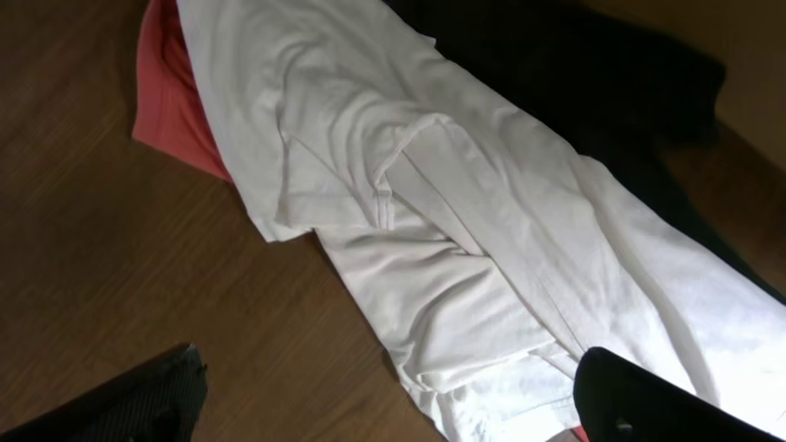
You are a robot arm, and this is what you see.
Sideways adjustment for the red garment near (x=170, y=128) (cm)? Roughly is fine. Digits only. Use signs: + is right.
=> -16
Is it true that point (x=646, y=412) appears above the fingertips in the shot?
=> no
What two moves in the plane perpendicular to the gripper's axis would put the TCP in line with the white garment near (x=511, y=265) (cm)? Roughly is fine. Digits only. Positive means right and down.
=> 8, 7
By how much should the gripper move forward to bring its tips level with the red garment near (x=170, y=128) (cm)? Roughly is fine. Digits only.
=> 22
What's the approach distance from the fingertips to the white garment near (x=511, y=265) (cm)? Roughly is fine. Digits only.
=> 17
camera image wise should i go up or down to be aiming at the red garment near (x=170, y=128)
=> up
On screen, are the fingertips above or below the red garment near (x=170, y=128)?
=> below
